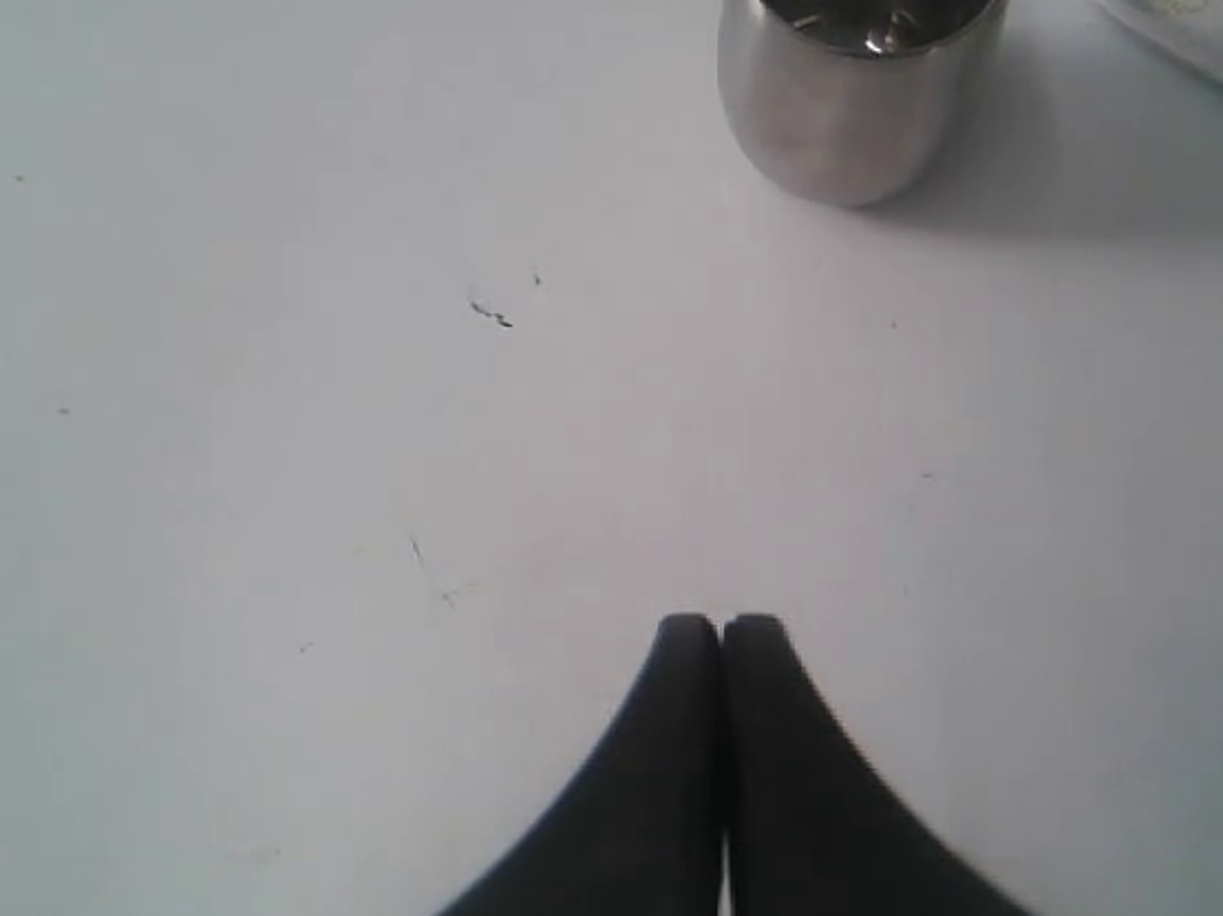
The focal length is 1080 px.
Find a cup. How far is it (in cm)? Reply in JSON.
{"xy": [862, 29], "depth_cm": 32.5}
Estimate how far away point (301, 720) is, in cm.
27.0
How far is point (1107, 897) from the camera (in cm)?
25.8
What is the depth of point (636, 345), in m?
0.312
